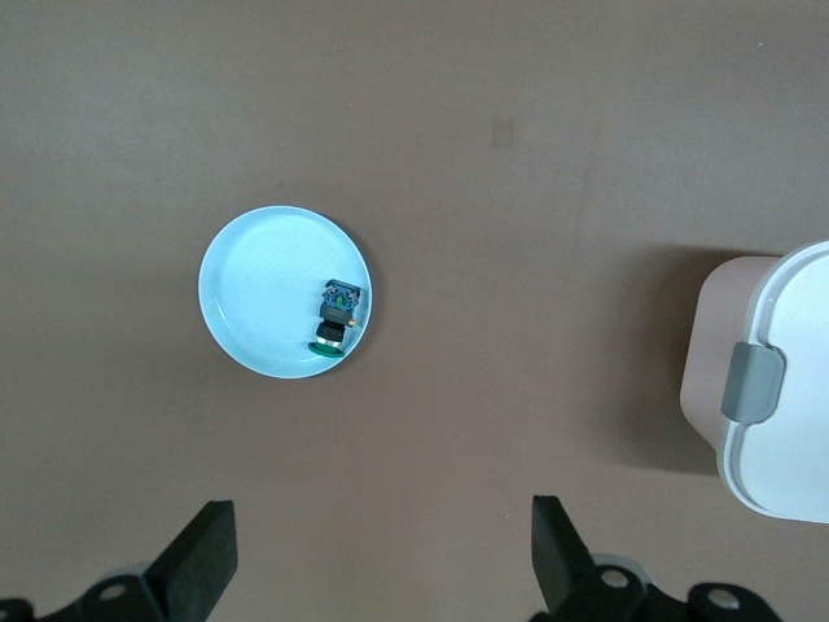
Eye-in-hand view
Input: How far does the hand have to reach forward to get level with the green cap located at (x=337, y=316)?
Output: 0.354 m.
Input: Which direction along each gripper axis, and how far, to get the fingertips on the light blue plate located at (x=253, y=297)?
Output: Approximately 0.169 m to the left, 0.050 m up and 0.383 m forward.
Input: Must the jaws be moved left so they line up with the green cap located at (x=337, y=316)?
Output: Yes
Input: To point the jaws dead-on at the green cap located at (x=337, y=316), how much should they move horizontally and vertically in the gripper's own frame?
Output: To center the green cap located at (x=337, y=316) on the tool axis, the gripper moves 0.073 m to the left and 0.031 m up.
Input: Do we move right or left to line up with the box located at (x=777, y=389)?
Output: The box located at (x=777, y=389)? right.
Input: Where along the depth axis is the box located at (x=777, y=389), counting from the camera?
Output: It's roughly 0.391 m from the lens.
